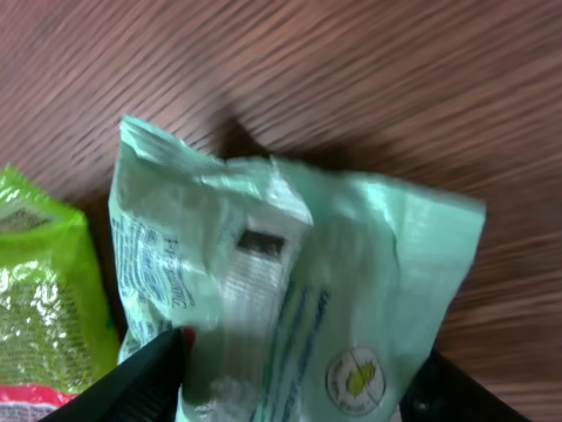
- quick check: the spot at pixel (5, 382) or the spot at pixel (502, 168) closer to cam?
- the spot at pixel (502, 168)
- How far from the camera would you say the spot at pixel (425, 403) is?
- about 7.4 cm
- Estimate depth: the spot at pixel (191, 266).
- about 8.3 cm
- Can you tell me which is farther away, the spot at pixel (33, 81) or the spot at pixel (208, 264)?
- the spot at pixel (33, 81)
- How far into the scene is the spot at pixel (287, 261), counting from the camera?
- about 7.9 cm
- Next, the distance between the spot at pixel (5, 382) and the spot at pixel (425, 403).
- about 14.7 cm
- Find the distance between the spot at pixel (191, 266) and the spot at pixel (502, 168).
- about 6.9 cm
